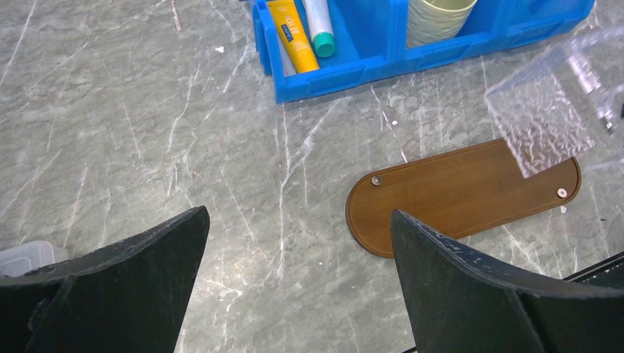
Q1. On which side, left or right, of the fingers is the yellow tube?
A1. left

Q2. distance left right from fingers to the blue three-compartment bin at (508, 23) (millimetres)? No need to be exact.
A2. right: 257 mm

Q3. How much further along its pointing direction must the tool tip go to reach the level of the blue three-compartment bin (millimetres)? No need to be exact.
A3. 333 mm

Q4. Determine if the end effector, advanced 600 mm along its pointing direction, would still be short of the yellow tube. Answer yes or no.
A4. no

